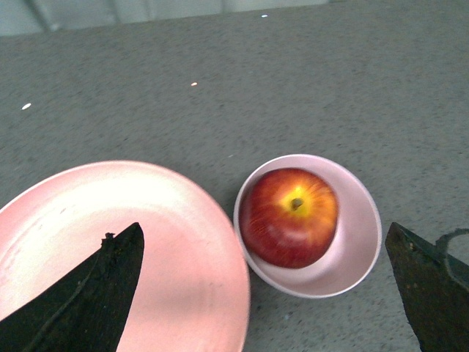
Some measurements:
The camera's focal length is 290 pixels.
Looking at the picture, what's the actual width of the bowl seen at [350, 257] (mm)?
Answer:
117 mm.
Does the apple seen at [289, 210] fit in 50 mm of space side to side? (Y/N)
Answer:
N.
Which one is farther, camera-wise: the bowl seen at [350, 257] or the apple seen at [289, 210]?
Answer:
The bowl.
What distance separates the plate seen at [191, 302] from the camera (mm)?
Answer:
240 mm.
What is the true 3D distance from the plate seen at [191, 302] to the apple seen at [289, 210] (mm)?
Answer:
112 mm.
